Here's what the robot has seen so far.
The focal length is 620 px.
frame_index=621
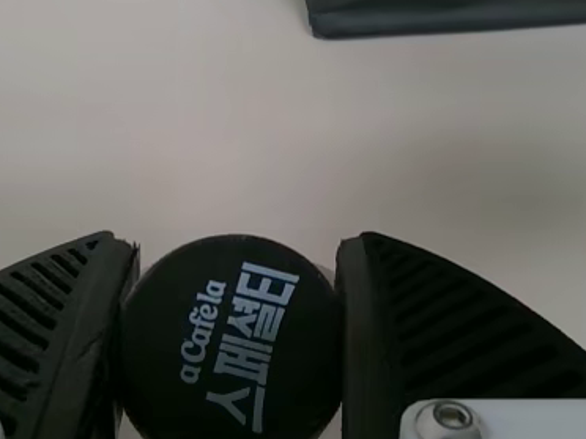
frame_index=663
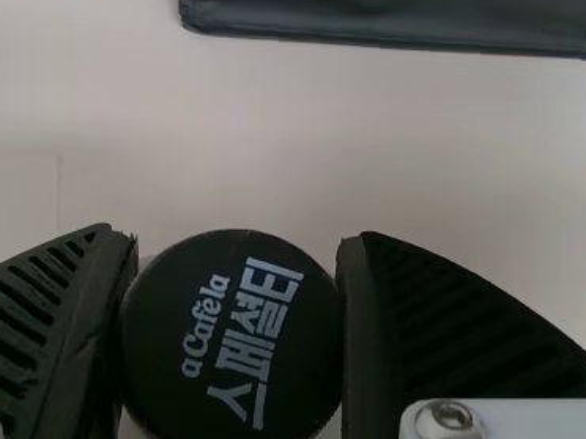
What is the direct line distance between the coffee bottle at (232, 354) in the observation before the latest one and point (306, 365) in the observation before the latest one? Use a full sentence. From the coffee bottle at (232, 354) in the observation before the latest one to point (306, 365) in the observation before the latest one it is 0.012 meters.
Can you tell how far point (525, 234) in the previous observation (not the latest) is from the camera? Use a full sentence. The camera sees point (525, 234) in the previous observation (not the latest) at a depth of 0.368 meters.
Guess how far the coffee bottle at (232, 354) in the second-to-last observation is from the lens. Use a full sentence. The depth of the coffee bottle at (232, 354) in the second-to-last observation is 0.101 meters.
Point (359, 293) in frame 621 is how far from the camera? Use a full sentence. Point (359, 293) in frame 621 appears at a camera distance of 0.104 meters.
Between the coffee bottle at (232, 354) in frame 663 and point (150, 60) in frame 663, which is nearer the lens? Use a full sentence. Depth-wise, of point (150, 60) in frame 663 and the coffee bottle at (232, 354) in frame 663, the nearer is the coffee bottle at (232, 354) in frame 663.
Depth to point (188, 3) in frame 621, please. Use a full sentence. Along the camera's viewing axis, point (188, 3) in frame 621 is 0.404 meters out.
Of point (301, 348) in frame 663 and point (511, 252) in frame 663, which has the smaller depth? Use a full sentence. Comparing point (301, 348) in frame 663 and point (511, 252) in frame 663, the smaller distance from the camera belongs to point (301, 348) in frame 663.
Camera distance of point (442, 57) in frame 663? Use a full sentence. Relative to the camera, point (442, 57) in frame 663 sits at a depth of 0.352 meters.
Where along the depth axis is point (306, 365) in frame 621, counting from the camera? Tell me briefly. The depth of point (306, 365) in frame 621 is 0.102 meters.
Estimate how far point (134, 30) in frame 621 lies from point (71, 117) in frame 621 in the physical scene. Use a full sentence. The Euclidean distance from point (71, 117) in frame 621 to point (134, 30) in frame 621 measures 0.075 meters.
